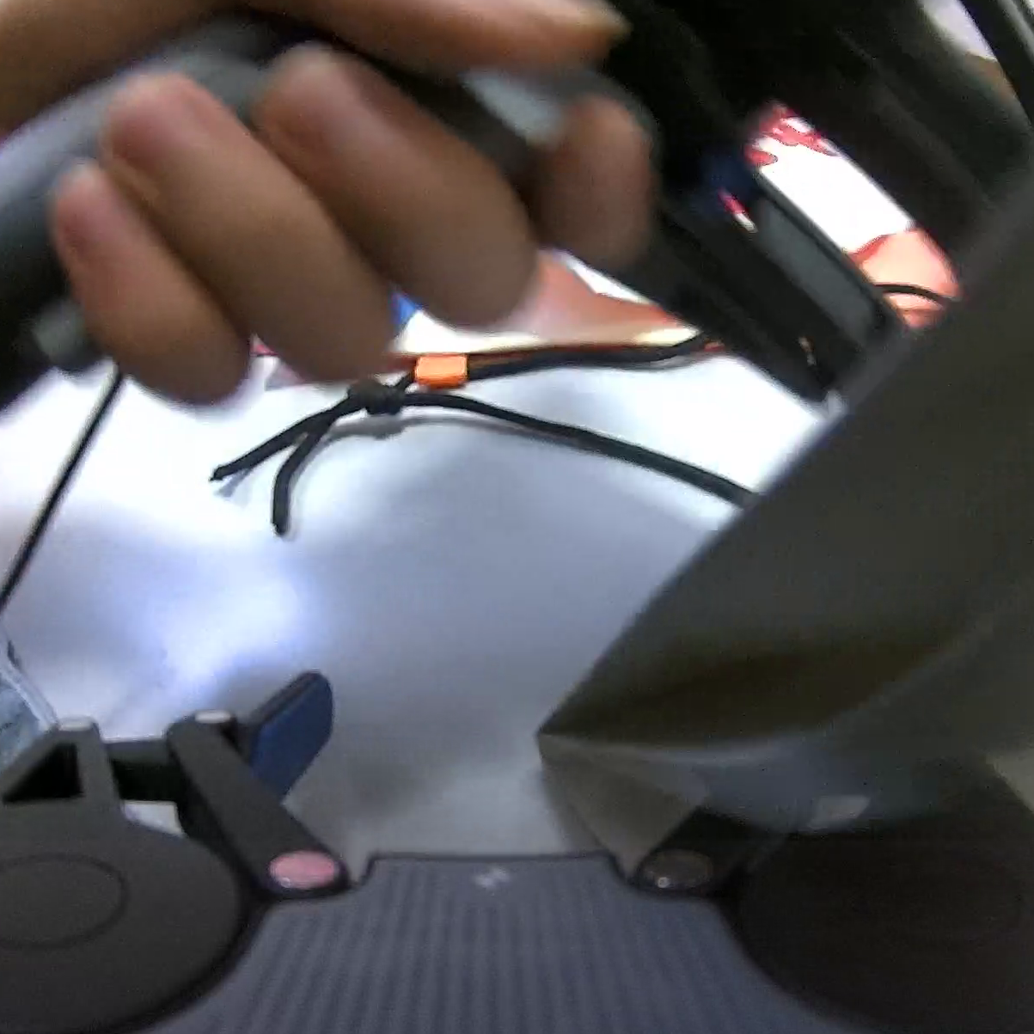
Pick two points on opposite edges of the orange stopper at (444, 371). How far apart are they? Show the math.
Actual size ≈ 2.3 cm
Edge pixels: (412, 371), (468, 371)
Apparent size = 468 - 412 = 56 px
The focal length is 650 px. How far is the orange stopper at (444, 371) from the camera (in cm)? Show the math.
Depth = focal length * actual size / apparent size = 650 * 2.3 / 56 = 26.7 cm
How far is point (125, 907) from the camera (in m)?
0.045
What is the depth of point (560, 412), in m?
0.258
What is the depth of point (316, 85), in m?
0.068
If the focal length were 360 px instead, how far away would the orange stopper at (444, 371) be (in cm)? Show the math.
Depth = focal length * actual size / apparent size = 360 * 2.3 / 56 = 14.8 cm
